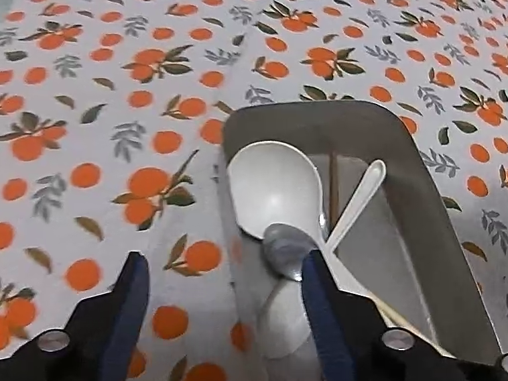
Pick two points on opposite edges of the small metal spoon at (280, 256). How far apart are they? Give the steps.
Real size ≈ 2.7 cm
Edge pixels: (273, 271), (295, 229)
Size in the image = √((295 - 273)² + (271 - 229)²) = 47 px
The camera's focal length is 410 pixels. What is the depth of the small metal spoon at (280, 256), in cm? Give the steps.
Depth = focal length · real size / size in the image = 410 · 2.7 / 47 = 23.6 cm
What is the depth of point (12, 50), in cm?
36.3
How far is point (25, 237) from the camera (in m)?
0.243
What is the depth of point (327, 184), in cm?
28.2
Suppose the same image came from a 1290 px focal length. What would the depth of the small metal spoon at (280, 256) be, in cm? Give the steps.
Depth = focal length · real size / size in the image = 1290 · 2.7 / 47 = 74.1 cm
